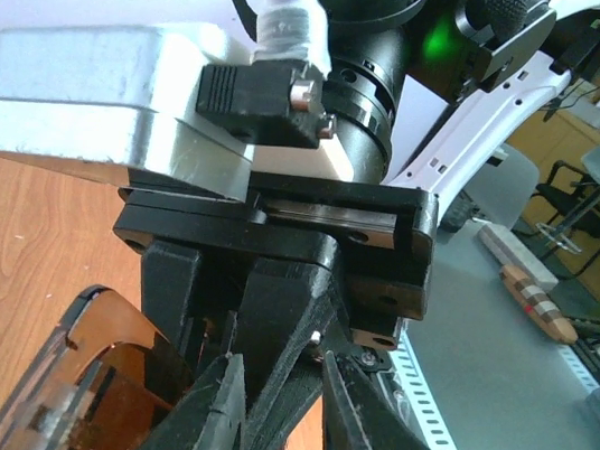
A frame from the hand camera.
How far does the camera sit from the brown lens at (90, 400)? (Unit: mm)

72 millimeters.

Camera distance of the spot at pixel (30, 190)? (Unit: mm)

451 millimeters.

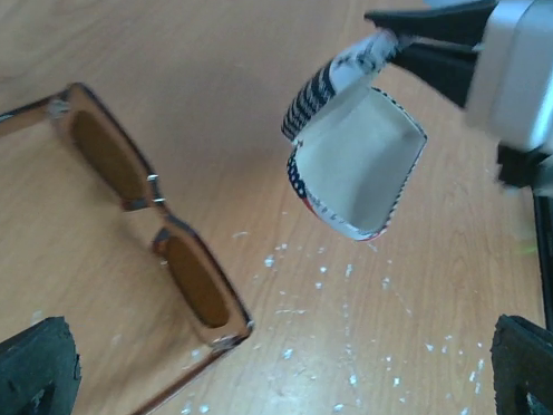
How far does the camera sit from the spot at pixel (495, 256)? (Unit: mm)

442 millimeters.

Camera distance of the sunglasses at (197, 276)? (Unit: mm)

213 millimeters.

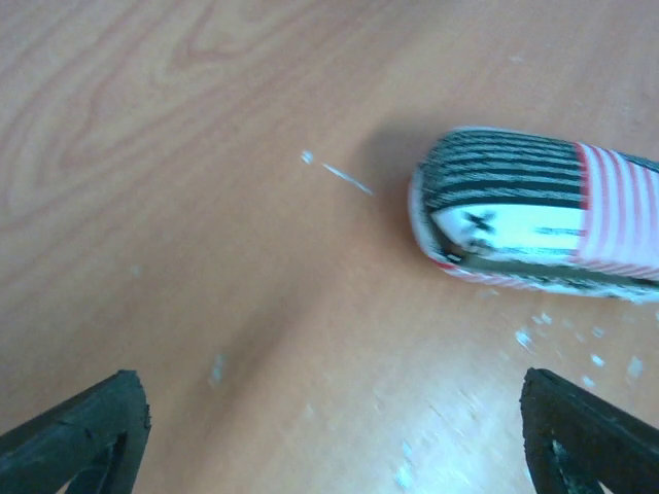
How far does the camera sit from the case at (535, 211)? (Unit: mm)

140 millimeters.

Camera distance of the spot at pixel (188, 269)? (Unit: mm)

141 millimeters.

